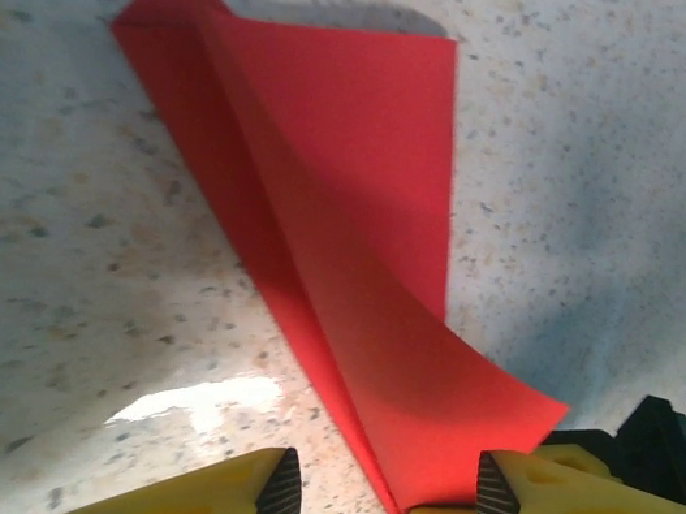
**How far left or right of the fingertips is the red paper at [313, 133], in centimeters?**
It's 1.7 cm left.

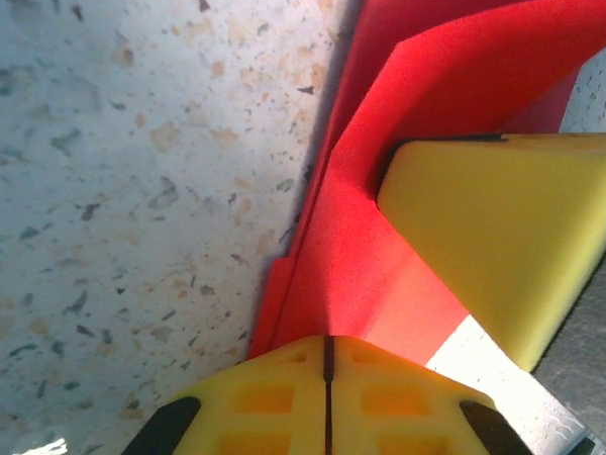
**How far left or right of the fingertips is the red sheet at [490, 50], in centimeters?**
It's 3.4 cm right.

